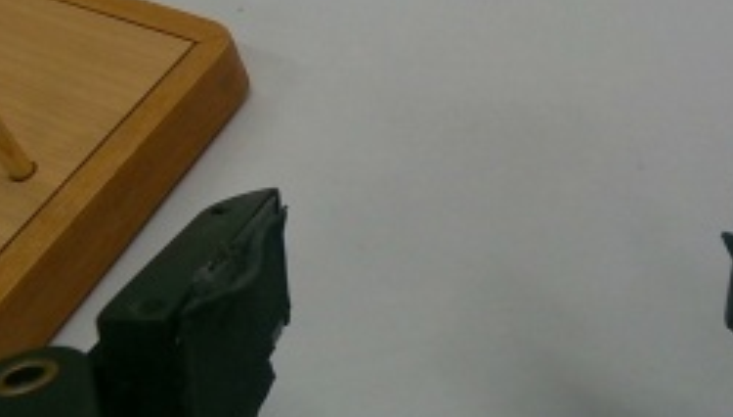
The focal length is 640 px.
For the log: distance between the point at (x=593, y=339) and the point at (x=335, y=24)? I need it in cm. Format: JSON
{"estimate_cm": 12.6}
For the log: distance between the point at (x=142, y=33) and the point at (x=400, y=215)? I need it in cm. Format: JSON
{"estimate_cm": 8.7}
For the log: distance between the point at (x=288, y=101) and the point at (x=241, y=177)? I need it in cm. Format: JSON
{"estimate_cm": 2.9}
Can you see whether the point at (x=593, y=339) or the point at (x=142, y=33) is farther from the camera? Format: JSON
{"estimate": "point at (x=142, y=33)"}
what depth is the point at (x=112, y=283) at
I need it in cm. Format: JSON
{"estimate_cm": 16.2}
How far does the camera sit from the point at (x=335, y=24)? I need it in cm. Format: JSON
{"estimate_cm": 20.5}
